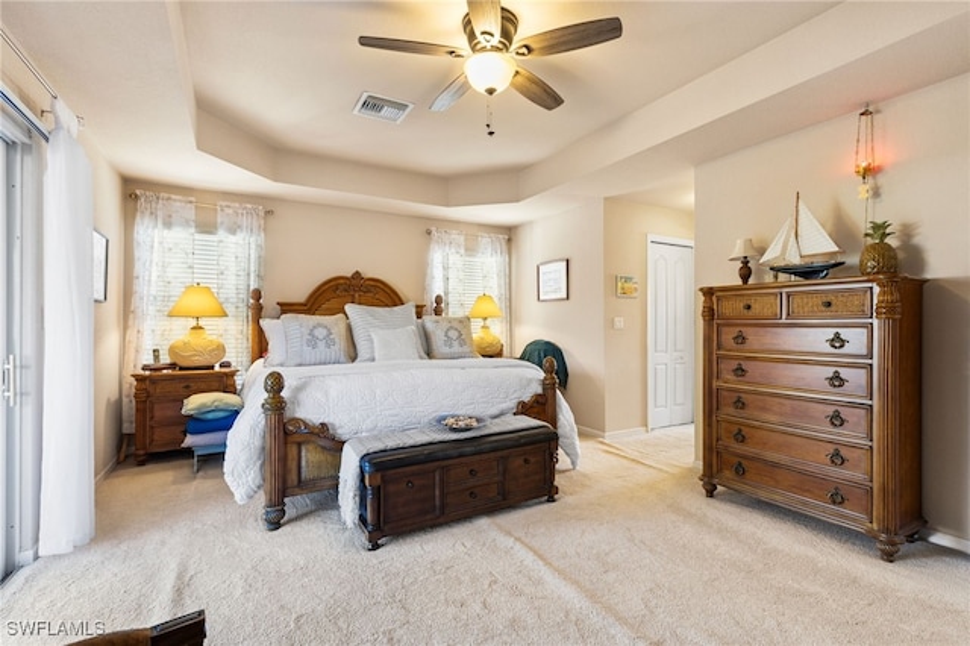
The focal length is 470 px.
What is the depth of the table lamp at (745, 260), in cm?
321.5
